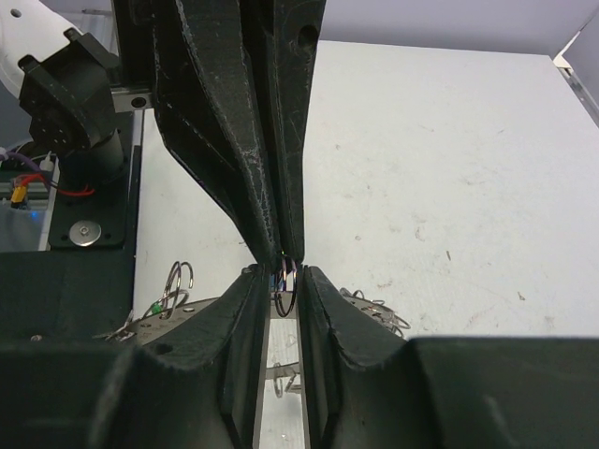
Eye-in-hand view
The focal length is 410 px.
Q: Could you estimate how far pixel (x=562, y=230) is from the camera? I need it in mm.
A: 533 millimetres.
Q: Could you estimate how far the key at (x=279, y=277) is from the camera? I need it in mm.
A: 148 millimetres.
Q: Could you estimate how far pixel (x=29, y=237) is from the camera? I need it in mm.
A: 390 millimetres.
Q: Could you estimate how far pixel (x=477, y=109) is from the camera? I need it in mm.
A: 632 millimetres.
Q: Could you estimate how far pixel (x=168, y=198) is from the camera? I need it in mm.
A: 444 millimetres.
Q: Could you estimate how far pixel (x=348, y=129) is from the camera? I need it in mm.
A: 554 millimetres.
